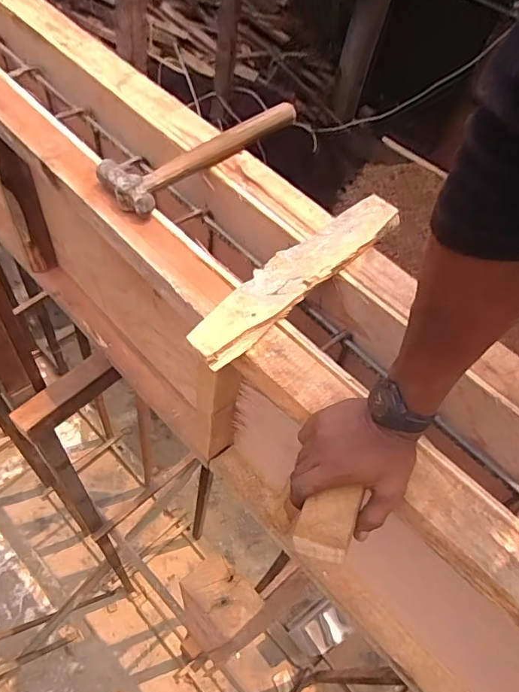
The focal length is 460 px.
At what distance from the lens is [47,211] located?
3.042ft

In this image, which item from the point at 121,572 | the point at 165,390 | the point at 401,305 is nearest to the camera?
the point at 401,305

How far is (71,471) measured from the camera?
1.182 m

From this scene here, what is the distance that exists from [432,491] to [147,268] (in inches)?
16.35

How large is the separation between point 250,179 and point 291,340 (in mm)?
268

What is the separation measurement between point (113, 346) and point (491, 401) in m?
0.682

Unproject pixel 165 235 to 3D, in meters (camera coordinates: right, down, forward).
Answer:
(-0.126, -0.127, 0.628)

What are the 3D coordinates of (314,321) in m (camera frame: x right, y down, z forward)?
(0.068, -0.019, 0.648)

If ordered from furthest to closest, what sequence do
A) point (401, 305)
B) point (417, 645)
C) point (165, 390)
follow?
point (165, 390), point (417, 645), point (401, 305)

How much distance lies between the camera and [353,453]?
429mm

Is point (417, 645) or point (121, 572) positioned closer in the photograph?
point (417, 645)

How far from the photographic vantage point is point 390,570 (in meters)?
0.747

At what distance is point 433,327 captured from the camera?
36.8 centimetres

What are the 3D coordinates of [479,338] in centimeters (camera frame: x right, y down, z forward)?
(16.1, 0.4, 37.6)

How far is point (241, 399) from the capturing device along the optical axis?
27.76 inches

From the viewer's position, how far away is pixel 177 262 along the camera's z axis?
59.9cm

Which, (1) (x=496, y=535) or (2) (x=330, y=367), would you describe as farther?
(2) (x=330, y=367)

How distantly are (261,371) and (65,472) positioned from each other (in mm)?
901

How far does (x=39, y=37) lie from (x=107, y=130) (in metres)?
0.216

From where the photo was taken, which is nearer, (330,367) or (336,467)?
(336,467)

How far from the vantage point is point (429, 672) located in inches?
25.54

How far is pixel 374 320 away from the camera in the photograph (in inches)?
23.85

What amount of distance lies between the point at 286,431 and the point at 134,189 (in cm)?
37.6
